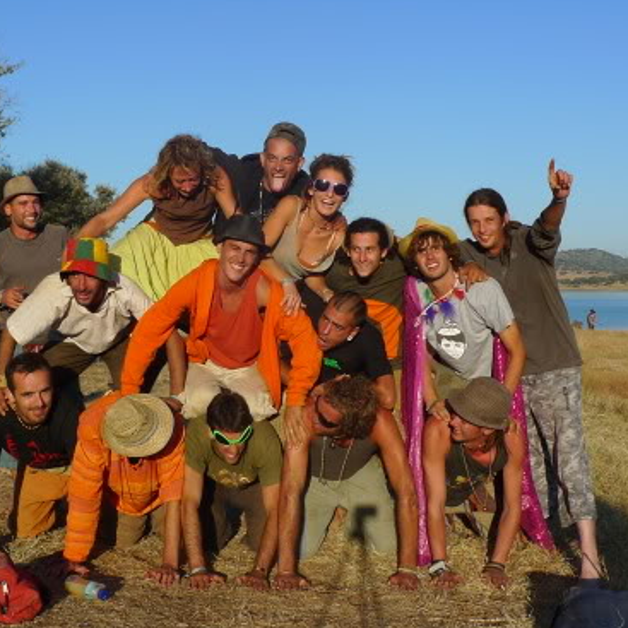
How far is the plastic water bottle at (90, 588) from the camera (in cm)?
571.7
